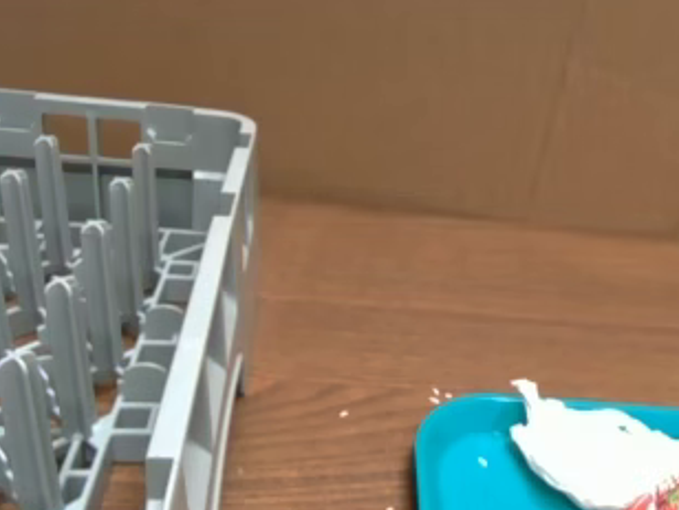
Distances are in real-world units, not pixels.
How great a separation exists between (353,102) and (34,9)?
0.24 m

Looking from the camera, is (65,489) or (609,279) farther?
(609,279)

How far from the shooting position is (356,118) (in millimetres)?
594

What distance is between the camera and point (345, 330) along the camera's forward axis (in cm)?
45.1

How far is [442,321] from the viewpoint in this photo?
467mm

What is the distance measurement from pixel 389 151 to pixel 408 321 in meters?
0.19

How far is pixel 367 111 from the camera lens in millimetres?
591

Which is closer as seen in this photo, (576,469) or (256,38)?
(576,469)

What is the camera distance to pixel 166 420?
20.7 cm

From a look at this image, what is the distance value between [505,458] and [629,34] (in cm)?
37.1

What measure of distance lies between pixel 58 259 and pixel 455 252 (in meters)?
0.28

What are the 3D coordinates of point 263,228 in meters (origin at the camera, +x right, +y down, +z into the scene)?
(-0.057, -0.020, 0.568)

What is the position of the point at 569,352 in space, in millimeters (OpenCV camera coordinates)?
(148, 62, 445)

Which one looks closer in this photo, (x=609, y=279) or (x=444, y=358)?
(x=444, y=358)

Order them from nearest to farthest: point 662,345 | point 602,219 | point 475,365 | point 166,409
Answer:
1. point 166,409
2. point 475,365
3. point 662,345
4. point 602,219

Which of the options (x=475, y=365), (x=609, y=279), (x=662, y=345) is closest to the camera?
(x=475, y=365)

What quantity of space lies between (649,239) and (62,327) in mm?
501

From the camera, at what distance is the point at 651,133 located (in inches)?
23.13

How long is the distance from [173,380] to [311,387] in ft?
0.58

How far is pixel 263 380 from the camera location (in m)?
0.40

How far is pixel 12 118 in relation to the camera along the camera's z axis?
0.47 meters

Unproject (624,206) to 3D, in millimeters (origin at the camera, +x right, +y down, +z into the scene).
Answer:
(255, -44, 620)

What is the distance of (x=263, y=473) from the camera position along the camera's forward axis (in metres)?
0.34
